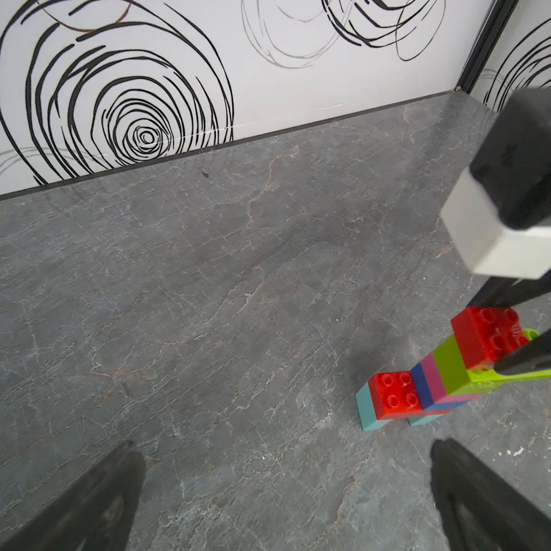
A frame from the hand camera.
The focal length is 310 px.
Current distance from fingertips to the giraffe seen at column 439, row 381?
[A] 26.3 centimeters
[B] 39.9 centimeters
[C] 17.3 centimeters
[C] 17.3 centimeters

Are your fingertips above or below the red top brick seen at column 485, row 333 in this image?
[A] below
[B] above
[A] below

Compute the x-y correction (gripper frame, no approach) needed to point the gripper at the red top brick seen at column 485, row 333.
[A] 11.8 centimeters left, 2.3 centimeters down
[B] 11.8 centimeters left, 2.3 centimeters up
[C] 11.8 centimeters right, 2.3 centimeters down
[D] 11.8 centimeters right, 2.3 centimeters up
[C] 11.8 centimeters right, 2.3 centimeters down

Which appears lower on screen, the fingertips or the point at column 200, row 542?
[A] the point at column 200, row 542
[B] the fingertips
[A] the point at column 200, row 542

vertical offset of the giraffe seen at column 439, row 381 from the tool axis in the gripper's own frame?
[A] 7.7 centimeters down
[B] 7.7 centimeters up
[A] 7.7 centimeters down

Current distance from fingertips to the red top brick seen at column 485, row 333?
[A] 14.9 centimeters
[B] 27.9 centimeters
[A] 14.9 centimeters

